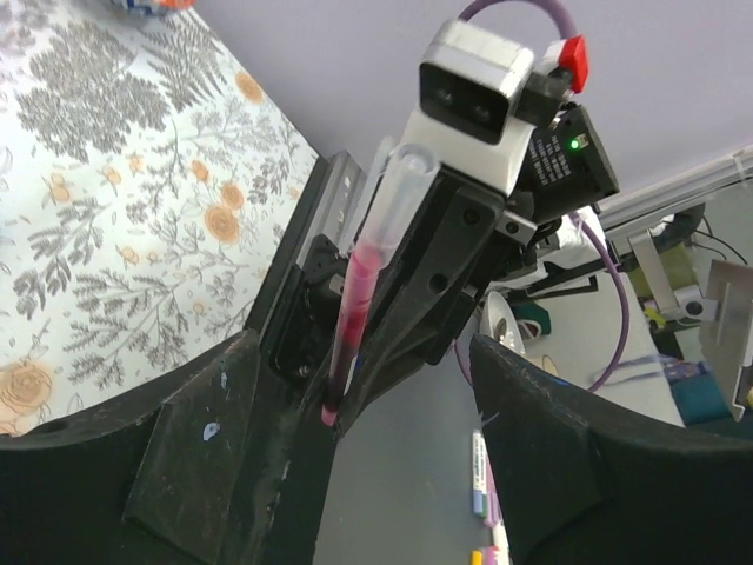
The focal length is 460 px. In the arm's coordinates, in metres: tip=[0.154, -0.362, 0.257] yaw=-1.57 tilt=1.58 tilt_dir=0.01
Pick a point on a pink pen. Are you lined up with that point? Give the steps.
Pink pen: pixel (412, 170)
Spot straight below the gripper: (49, 481)
Gap right in the image: about -0.040 m, ignoring height (the point only appears right of the landing spot because of the viewpoint)
Gap up in the image: about 0.007 m
Image right, in the arm's axes = (cos(yaw), sin(yaw)) = (cos(-1.57), sin(-1.57)) = (0.001, -1.000)
Image up, in the arm's axes = (-sin(yaw), cos(yaw)) = (1.000, 0.001)
Move = gap right * image right + gap up * image up = -0.040 * (0.001, -1.000) + 0.007 * (1.000, 0.001) = (0.007, 0.040) m
New position = tip + move = (0.154, -0.362) + (0.007, 0.040) = (0.161, -0.322) m
Distance to move = sqrt(0.007^2 + 0.040^2) = 0.041 m
Lined up (within 0.02 m)? 0.041 >= 0.02, so no
